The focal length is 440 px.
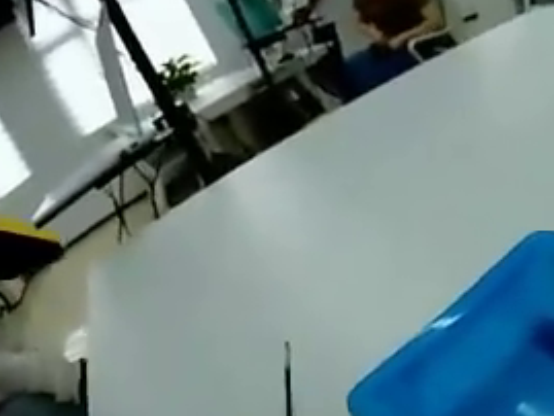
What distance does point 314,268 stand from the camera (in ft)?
1.123

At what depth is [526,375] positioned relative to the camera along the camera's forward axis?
0.542 feet

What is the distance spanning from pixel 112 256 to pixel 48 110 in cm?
386.0

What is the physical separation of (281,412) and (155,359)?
0.146 metres

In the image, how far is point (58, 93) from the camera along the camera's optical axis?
3779 mm

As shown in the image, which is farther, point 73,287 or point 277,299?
point 73,287

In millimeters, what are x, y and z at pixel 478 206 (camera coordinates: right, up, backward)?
(154, 2, -308)

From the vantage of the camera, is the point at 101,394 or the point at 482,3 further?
the point at 482,3

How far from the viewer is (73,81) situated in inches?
149.70

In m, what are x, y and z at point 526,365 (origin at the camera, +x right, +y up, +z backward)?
(0.116, -0.072, -0.169)

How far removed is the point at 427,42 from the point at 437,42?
0.064 metres

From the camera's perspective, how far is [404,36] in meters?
1.919

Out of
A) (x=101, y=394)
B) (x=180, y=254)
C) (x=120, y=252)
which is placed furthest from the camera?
(x=120, y=252)

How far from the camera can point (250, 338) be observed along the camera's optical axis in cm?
29.8

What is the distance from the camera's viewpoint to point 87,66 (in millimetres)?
3829

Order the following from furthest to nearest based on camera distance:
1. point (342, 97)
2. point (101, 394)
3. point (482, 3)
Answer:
1. point (482, 3)
2. point (342, 97)
3. point (101, 394)

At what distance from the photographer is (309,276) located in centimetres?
33.5

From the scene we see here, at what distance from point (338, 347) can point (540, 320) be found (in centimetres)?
12.2

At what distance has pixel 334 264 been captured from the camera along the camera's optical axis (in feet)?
1.095

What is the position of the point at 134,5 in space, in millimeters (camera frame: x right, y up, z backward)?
(-1424, 2042, -3860)

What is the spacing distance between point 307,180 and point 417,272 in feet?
0.856

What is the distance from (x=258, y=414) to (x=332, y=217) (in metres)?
0.217
